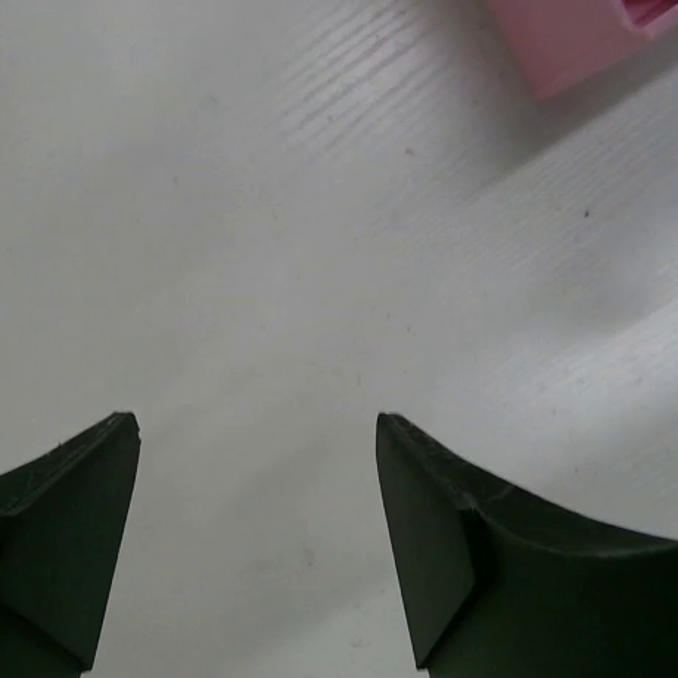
the pink container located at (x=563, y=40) along-axis offset from the fingertips (cm): 10.7
the pink container left/right of gripper: right
